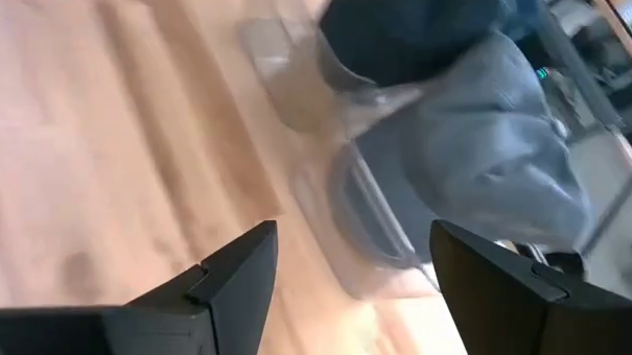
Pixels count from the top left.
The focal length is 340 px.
Guess how far pixel (146,114) is from the lens. [inches] -> 10.9 inches
Is it the case that pixel (398,178) is closer to the camera than pixel (265,259)? Return a boolean. -> false
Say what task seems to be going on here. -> Sorting or handling caps in bins
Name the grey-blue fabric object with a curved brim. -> A cap
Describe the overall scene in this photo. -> A black two-fingered gripper is held over a light wooden surface. Near it are clear plastic containers with dark and grey-blue fabric items that look like caps. The picture is blurry, with some clutter in the background at the upper right.
How far apart, point to point, are the bins located at (353,290) and pixel (418,84), in inches? -> 8.1 inches
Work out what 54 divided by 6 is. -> 9
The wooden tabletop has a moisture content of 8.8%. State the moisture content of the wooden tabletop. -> The wooden tabletop's moisture content is 8.8%.
